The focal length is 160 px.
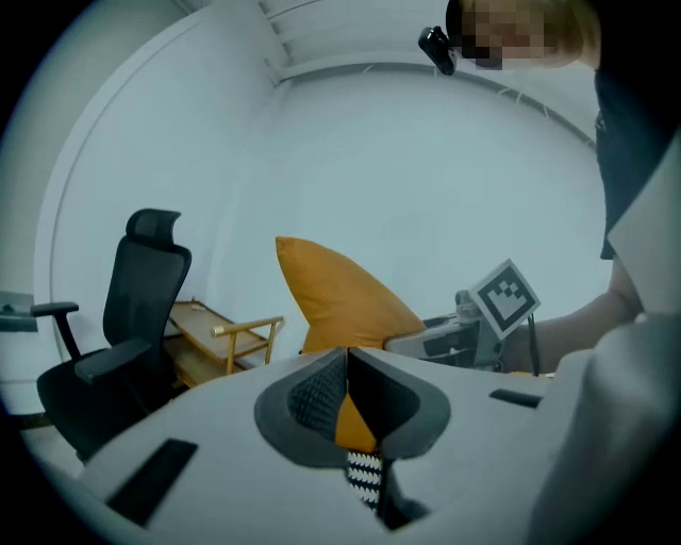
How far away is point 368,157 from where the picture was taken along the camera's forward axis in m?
0.75

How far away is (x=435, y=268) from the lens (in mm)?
627

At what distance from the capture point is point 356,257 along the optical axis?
27.84 inches

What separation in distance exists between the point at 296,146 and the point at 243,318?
1.10 meters

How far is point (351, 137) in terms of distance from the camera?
78.1 cm

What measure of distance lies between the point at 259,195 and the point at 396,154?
820mm

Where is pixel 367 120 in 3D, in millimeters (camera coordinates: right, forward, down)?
(150, 773, -916)

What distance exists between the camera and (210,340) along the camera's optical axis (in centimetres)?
48.7

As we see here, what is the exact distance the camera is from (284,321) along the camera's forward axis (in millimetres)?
754

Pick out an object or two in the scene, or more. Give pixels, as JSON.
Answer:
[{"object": "orange pillow", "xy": [342, 294]}]

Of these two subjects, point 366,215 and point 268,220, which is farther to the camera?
point 268,220

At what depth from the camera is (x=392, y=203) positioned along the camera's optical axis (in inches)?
27.42

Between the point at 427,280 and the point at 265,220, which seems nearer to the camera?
the point at 427,280

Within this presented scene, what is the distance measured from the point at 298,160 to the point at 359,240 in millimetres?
636

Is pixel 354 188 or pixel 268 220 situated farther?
pixel 268 220

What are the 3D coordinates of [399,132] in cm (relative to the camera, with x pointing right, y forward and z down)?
(32.0, 72.3, -78.1)

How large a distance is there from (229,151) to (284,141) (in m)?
0.40

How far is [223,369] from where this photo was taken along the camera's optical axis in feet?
2.07
